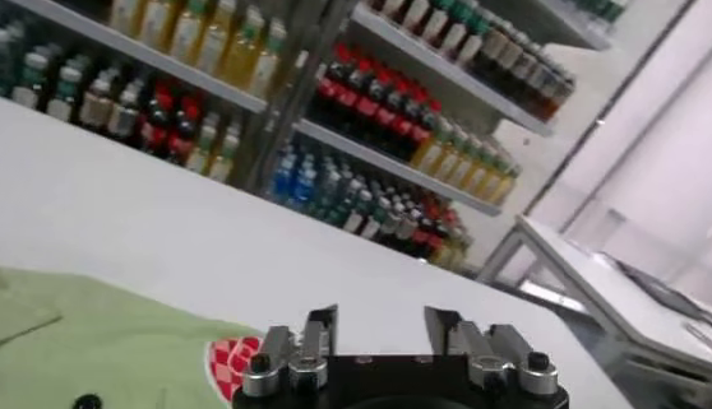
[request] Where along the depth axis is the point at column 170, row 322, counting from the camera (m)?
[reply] It's 0.336 m away.
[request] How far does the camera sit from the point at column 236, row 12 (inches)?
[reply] Roughly 45.7 in.
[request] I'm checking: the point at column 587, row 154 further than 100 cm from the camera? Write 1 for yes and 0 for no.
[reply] 1
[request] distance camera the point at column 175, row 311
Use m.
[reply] About 0.348 m.
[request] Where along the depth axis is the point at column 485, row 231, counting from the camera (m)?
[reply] Looks like 2.299 m.
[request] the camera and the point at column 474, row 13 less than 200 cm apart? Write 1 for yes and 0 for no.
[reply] 1
